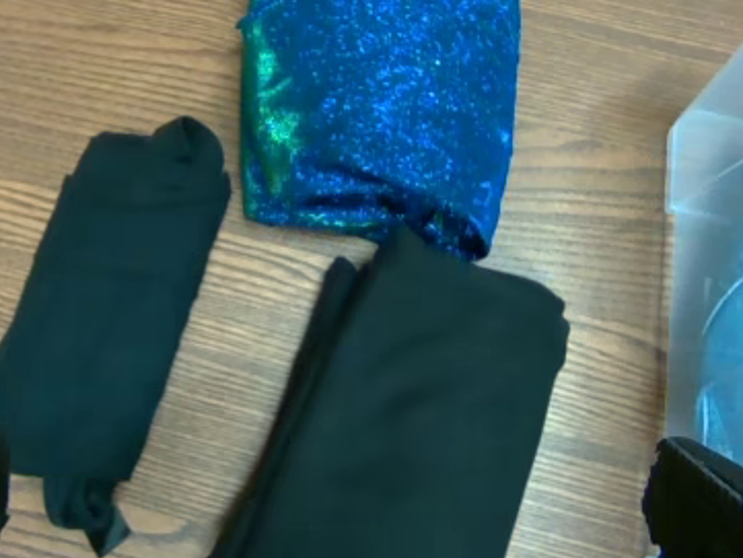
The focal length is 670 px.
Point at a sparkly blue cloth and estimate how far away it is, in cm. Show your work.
Pixel: (379, 25)
Endpoints: (244, 72), (513, 91)
Span in the image = sqrt((513 - 244)^2 + (91 - 72)^2) = 270 px
Actual span: about 15.8 cm
Distance = focal length * actual span / span in the image = 670 * 15.8 / 270 = 39.2 cm
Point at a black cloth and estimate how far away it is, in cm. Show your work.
Pixel: (73, 377)
Endpoints: (42, 476), (145, 139)
Span in the image = sqrt((145 - 42)^2 + (476 - 139)^2) = 352 px
Actual span: about 18.6 cm
Distance = focal length * actual span / span in the image = 670 * 18.6 / 352 = 35.4 cm
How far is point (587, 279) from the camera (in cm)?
41.0
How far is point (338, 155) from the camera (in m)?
0.35
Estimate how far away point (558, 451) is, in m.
0.38
